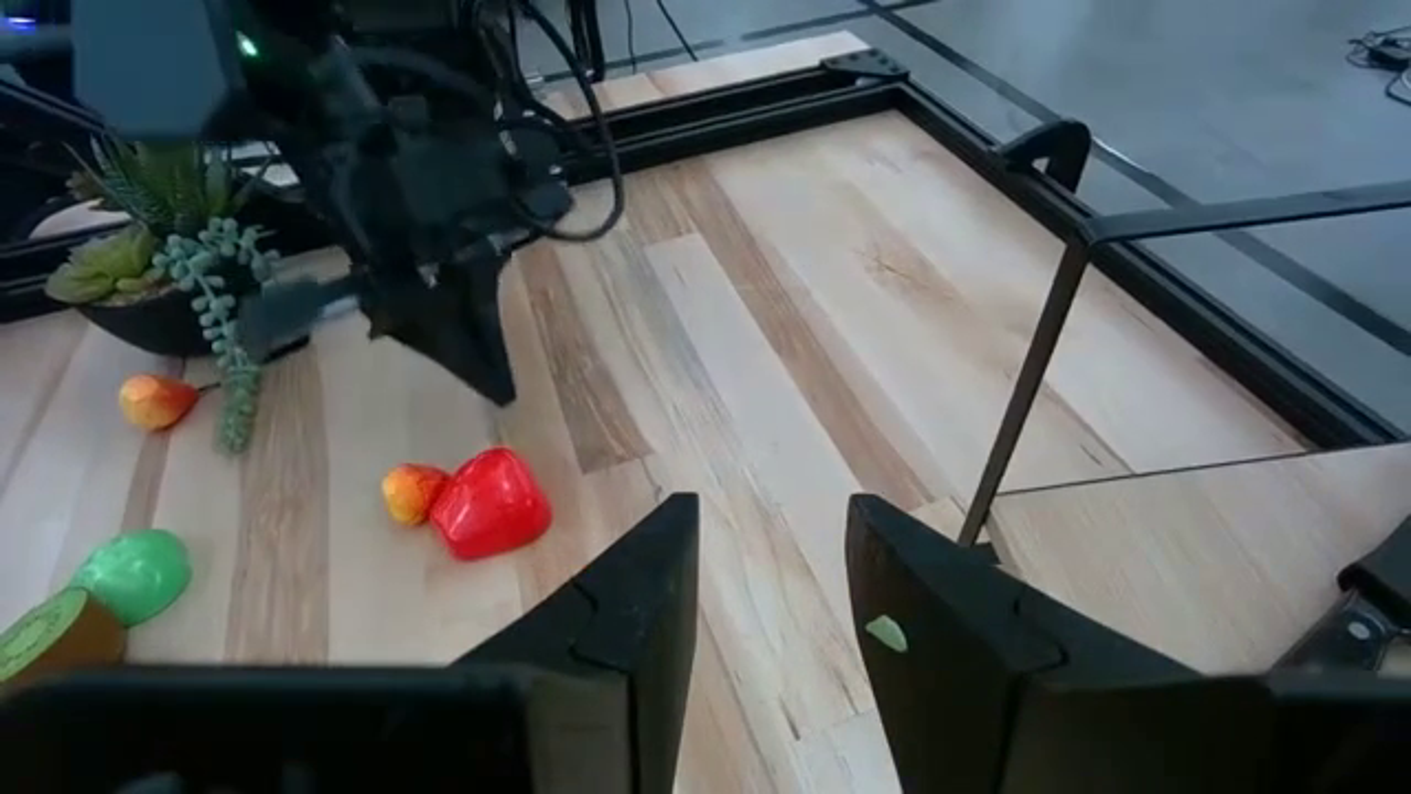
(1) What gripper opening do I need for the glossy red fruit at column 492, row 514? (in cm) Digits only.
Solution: 5.0
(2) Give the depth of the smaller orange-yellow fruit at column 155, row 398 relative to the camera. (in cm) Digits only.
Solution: 41.1
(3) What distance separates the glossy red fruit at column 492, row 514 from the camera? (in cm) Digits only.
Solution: 34.4
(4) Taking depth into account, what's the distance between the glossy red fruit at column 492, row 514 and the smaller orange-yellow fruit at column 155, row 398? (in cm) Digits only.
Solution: 23.3
